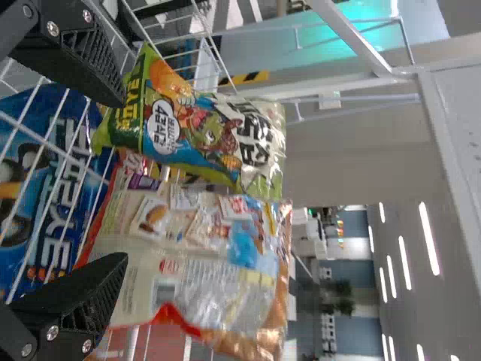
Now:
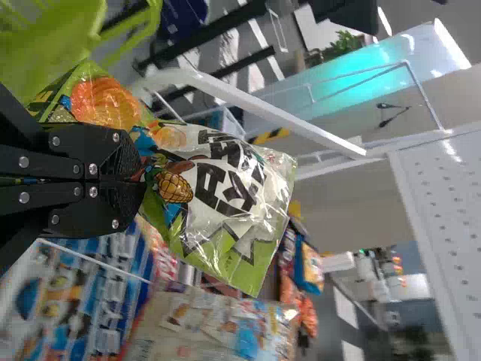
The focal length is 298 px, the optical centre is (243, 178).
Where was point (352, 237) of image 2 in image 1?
[312, 193]
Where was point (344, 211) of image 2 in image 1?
[311, 166]
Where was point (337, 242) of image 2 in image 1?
[296, 196]
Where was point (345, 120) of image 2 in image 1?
[326, 73]
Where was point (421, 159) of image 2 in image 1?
[458, 84]
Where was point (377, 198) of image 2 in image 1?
[345, 156]
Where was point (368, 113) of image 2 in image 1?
[351, 69]
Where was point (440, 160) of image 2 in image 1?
out of view
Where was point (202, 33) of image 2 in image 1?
out of view
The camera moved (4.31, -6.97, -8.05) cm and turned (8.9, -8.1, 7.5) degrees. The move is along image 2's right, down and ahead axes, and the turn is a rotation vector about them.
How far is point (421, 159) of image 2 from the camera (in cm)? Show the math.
In image 1: (458, 84)
Lens distortion: small
Without the rotation = (458, 84) rotated by (-8.9, 8.1, -7.5) degrees = (504, 93)
Disparity in x = 504 − 421 = 83 px
Pixels from centre = 504 − 243 = 261 px
Depth = (focal length × move right − pixels from centre × move ahead) ÷ disparity = (298 × 4.31 − 261 × (-8.05)) ÷ 83 = (1284.38 − (-2101.05)) ÷ 83 = 3385.43 ÷ 83 = 40.8 cm
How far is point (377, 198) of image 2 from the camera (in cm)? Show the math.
In image 1: (345, 156)
Lens distortion: small
Without the rotation = (345, 156) rotated by (-8.9, 8.1, -7.5) degrees = (393, 186)
Disparity in x = 393 − 377 = 16 px
Pixels from centre = 393 − 243 = 150 px
Depth = (focal length × move right − pixels from centre × move ahead) ÷ disparity = (298 × 4.31 − 150 × (-8.05)) ÷ 16 = (1284.38 − (-1207.5)) ÷ 16 = 2491.88 ÷ 16 = 155.7 cm
